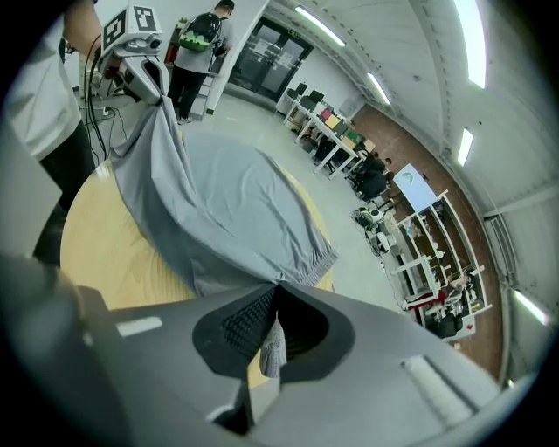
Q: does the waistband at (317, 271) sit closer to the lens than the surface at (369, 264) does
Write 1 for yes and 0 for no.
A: 1
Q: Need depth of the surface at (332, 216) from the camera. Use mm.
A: Depth: 1963 mm.
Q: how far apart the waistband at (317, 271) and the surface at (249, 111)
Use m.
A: About 4.049 m apart.
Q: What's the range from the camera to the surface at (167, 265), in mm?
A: 157 mm, roughly.
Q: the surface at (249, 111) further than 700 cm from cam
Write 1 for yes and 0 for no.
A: 0
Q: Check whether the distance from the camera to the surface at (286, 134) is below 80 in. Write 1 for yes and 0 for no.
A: 0
